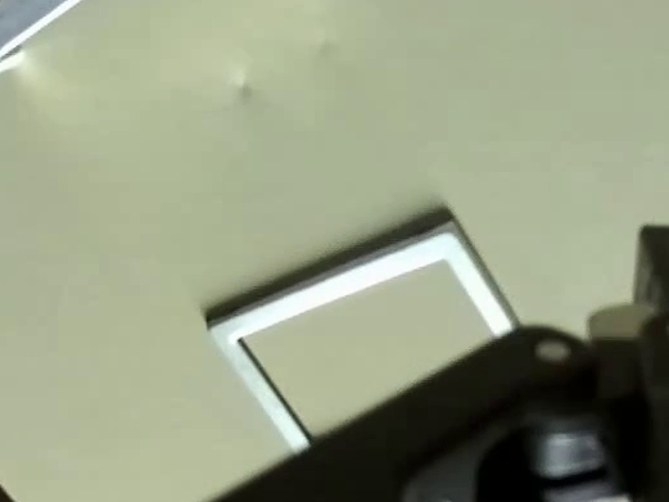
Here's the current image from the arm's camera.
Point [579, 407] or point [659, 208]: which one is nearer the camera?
Point [579, 407], I think.

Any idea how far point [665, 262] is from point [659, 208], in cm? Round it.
My estimate is 7 cm.

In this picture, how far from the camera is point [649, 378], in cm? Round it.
I'd say 11 cm.

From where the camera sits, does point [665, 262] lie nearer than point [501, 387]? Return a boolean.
false

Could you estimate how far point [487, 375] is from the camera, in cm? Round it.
Roughly 11 cm from the viewpoint.

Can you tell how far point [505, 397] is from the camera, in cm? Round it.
Estimated at 11 cm.

